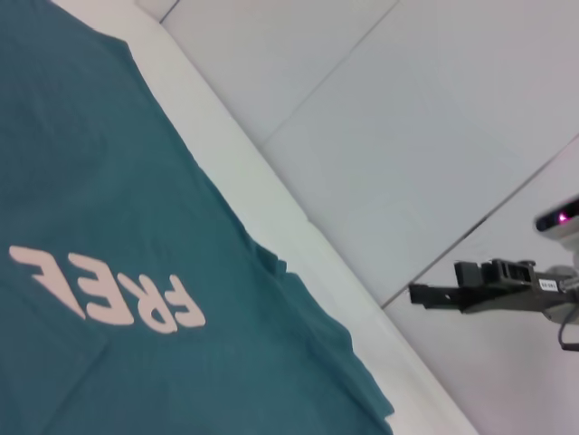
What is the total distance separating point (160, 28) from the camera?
3.797 feet

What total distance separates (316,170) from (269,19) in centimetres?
32.6

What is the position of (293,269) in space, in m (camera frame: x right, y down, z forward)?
(0.012, 0.060, 0.687)

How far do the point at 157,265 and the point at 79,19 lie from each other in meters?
0.457

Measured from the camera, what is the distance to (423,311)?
88.7 centimetres

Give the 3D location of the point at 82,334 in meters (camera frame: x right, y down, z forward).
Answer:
(-0.110, 0.062, 0.304)

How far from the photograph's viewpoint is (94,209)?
413 millimetres

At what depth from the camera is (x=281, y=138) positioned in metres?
1.047

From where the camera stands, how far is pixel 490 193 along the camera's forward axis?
86.7 centimetres

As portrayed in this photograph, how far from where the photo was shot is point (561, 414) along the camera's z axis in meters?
0.786

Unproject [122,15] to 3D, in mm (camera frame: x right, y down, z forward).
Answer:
(-281, -358, 970)

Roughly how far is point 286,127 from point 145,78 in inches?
12.85

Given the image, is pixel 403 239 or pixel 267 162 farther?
pixel 267 162

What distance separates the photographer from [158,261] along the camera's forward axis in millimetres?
433

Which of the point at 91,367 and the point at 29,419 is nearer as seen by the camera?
the point at 29,419

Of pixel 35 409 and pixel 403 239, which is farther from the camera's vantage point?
pixel 403 239

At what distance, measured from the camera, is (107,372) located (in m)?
0.300

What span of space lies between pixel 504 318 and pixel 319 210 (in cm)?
35.0

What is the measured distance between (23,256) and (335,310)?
0.448 meters

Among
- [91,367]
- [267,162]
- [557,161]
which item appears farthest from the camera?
[267,162]

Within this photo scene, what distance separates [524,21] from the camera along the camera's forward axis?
86.9 cm

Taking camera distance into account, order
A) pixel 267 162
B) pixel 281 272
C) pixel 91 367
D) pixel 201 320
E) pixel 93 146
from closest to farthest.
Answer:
pixel 91 367
pixel 201 320
pixel 93 146
pixel 281 272
pixel 267 162

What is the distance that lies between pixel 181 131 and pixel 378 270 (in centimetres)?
40.7
